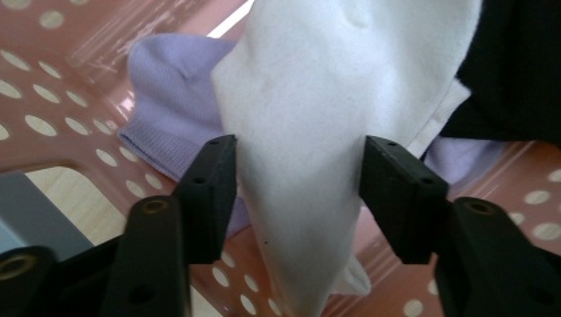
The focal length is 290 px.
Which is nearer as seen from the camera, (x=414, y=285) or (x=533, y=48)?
(x=533, y=48)

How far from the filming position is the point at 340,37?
0.339 feet

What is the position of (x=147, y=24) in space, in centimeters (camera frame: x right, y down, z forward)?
(-6.3, -6.4, 13.6)

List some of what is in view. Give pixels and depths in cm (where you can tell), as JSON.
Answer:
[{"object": "lilac ribbed sock", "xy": [172, 99], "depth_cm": 12.9}, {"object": "white fabric sock", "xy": [318, 132]}]

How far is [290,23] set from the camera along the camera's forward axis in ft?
0.34

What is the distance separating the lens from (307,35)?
103mm

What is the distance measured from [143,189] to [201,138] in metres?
0.04

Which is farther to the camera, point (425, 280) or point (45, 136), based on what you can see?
point (425, 280)

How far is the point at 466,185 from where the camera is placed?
0.480ft

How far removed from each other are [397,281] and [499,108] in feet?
0.31

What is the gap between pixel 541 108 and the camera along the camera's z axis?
0.391 feet

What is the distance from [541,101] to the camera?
11.9 centimetres

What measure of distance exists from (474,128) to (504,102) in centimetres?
1.6

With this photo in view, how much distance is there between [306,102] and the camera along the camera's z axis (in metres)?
0.10

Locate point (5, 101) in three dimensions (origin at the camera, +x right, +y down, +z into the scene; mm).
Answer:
(-79, -17, 82)

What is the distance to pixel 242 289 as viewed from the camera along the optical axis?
4.47 inches

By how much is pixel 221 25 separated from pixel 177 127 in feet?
0.18

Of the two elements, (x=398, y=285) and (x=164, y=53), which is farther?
(x=398, y=285)
